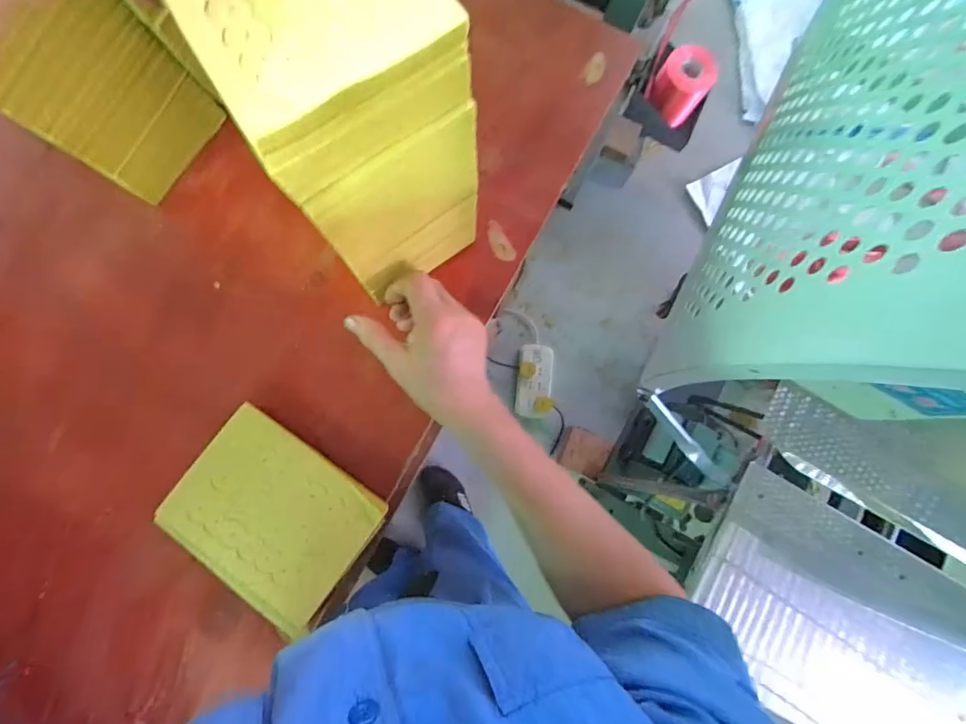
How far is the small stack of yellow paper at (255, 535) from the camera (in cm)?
40.9
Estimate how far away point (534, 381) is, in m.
1.315
